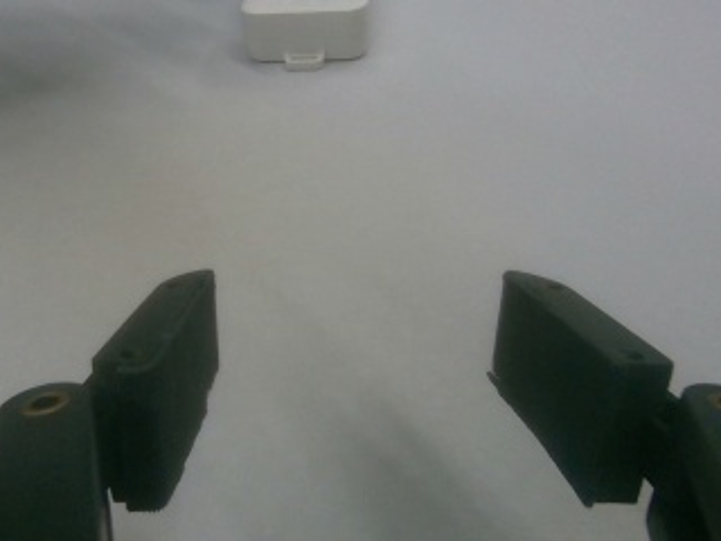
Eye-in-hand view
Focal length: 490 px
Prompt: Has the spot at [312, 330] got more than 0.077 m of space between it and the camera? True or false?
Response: True

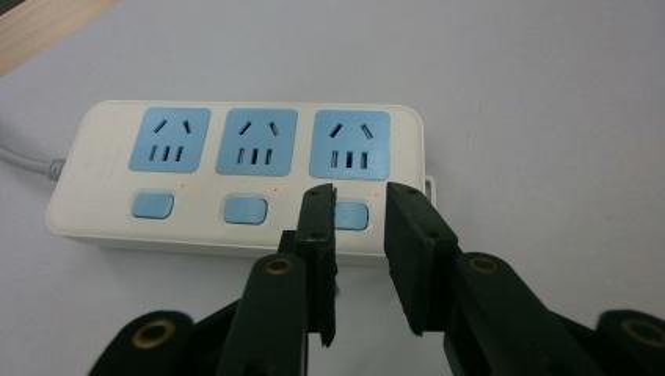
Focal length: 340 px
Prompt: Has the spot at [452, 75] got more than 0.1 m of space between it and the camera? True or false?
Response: True

